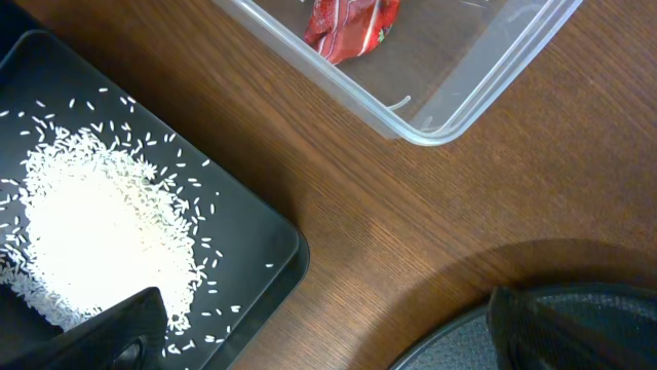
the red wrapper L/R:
right
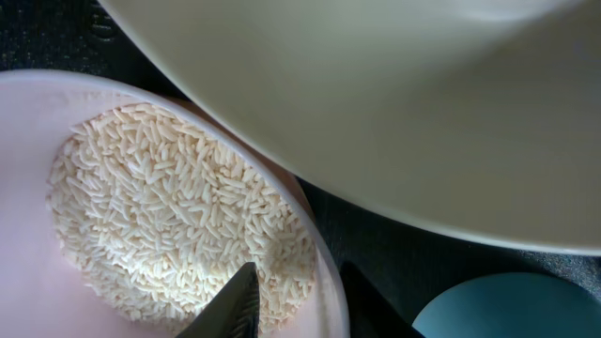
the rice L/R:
left
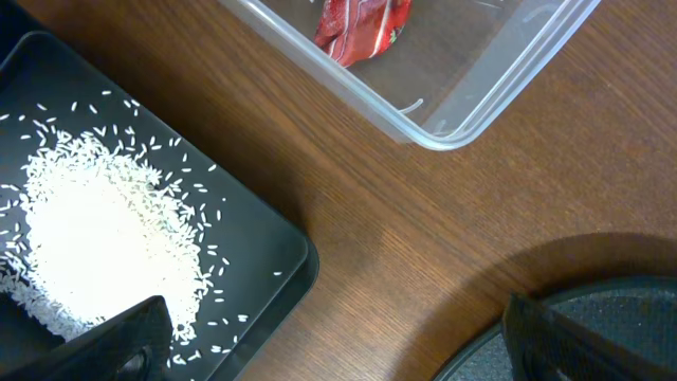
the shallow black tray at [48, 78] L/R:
left
